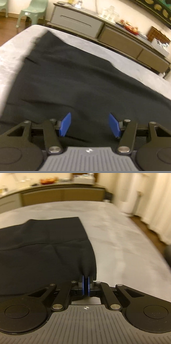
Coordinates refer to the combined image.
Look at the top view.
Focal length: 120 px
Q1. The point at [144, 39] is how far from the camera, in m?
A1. 1.417 meters

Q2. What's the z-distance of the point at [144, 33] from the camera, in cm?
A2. 155.6 centimeters

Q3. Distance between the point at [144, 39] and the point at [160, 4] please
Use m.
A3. 0.630 meters

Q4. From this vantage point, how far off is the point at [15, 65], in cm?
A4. 25.2 centimeters

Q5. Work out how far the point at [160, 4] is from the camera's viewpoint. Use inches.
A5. 43.9 inches

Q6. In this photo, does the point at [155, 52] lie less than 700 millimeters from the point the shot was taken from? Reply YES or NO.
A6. NO

